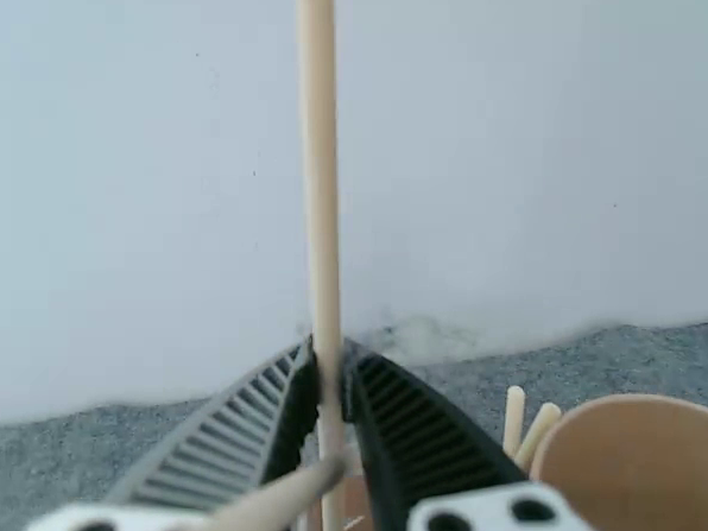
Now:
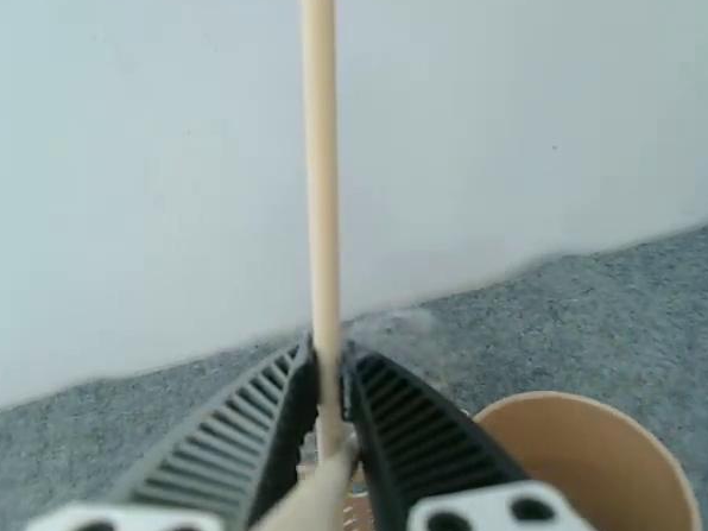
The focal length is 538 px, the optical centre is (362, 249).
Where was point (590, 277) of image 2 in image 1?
[651, 349]
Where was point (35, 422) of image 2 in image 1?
[51, 439]
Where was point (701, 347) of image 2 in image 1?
out of view
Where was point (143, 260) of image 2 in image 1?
[190, 278]
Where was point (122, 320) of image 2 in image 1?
[158, 341]
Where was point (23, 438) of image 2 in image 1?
[35, 455]
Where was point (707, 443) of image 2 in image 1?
out of view
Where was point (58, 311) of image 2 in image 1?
[96, 324]
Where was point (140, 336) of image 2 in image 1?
[172, 362]
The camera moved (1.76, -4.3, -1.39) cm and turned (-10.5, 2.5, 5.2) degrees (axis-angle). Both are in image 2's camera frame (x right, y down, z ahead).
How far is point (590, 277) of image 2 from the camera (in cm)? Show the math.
Same point in image 1: (651, 349)
Lens distortion: small
Without the rotation = (651, 349) rotated by (10.5, -2.5, -5.2) degrees = (621, 224)
Disparity in y = 224 − 277 = -53 px
Pixels from centre = 224 − 249 = -25 px
Depth = (focal length × move down − pixels from centre × move ahead) / disparity = (538 × (-4.3) − (-25) × (-1.39)) / (-53) = (-2313.4 − 34.75) / (-53) = -2348.15 / (-53) = 44.3 cm
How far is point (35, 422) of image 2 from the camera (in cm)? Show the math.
Same point in image 1: (51, 439)
Lens distortion: small
Without the rotation = (51, 439) rotated by (10.5, -2.5, -5.2) degrees = (50, 364)
Disparity in y = 364 − 422 = -58 px
Pixels from centre = 364 − 249 = 115 px
Depth = (focal length × move down − pixels from centre × move ahead) / disparity = (538 × (-4.3) − 115 × (-1.39)) / (-58) = (-2313.4 − (-159.85)) / (-58) = -2153.55 / (-58) = 37.1 cm
